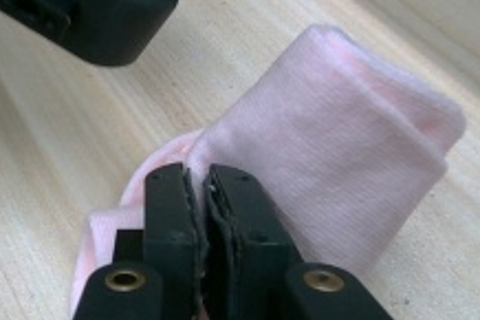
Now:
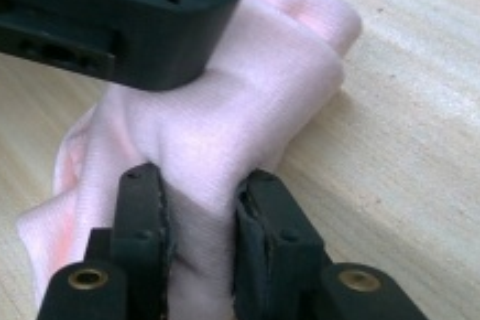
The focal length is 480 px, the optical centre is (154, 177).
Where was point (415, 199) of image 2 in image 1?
[438, 307]
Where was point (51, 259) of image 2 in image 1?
hidden
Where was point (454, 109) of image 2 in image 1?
out of view
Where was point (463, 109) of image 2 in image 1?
out of view
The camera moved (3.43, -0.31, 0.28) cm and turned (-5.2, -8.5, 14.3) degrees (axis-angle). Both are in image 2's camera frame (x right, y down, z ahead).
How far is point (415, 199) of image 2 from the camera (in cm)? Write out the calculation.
Match in image 1: (438, 307)
Lens distortion: small
Corrected for the turn = (438, 307) rotated by (5.2, 8.5, -14.3) degrees = (560, 183)
Shift in x = 560 - 415 = 145 px
Pixels from centre = 560 - 154 = 406 px
Depth = (focal length * move right - pixels from centre * move ahead) / shift = (480 * 3.43 - 406 * 0.28) / 145 = (1646.4 - 113.68) / 145 = 1532.72 / 145 = 10.6 cm
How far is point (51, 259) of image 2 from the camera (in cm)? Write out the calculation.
Match in image 1: hidden, so can't triangulate
Depth: about 10.6 cm
